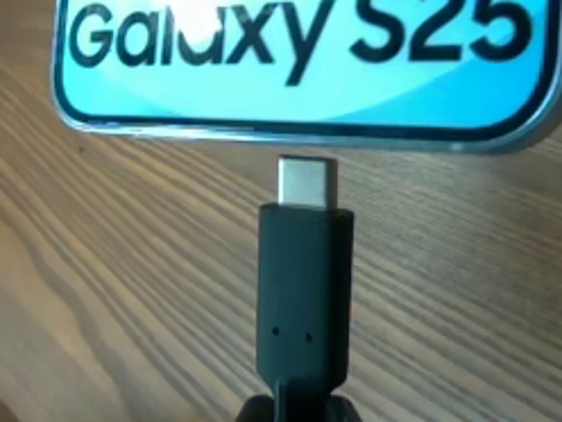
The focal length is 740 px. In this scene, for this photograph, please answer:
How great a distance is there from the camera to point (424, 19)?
72 millimetres

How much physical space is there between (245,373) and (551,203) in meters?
0.167

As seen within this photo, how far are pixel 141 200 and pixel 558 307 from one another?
257 mm

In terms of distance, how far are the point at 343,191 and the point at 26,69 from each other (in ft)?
1.134

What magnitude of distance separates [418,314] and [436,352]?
17 mm

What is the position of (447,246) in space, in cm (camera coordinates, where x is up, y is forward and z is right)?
(-1.3, 28.7, 6.5)

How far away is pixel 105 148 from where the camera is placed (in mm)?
472

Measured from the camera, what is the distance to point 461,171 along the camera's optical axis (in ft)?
0.941

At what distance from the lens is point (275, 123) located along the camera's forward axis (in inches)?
3.17

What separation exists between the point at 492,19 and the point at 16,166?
53.4cm

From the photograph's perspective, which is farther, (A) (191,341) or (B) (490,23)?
(A) (191,341)

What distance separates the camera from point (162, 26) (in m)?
0.090

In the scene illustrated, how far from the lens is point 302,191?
0.100 m

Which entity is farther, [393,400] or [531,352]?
[393,400]

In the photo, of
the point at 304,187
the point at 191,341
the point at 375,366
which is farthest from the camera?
the point at 191,341

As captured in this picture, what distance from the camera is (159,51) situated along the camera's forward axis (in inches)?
3.53

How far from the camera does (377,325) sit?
11.98 inches

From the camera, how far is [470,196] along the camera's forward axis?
0.925 ft

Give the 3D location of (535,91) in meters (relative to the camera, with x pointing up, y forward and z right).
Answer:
(0.011, 0.066, 0.023)

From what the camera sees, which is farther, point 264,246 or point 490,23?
point 264,246

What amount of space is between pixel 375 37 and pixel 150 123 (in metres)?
0.031

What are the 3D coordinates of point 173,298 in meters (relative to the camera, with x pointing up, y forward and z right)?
(-0.046, 0.401, -0.057)

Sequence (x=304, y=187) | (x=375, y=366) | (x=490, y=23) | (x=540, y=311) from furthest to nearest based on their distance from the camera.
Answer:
1. (x=375, y=366)
2. (x=540, y=311)
3. (x=304, y=187)
4. (x=490, y=23)
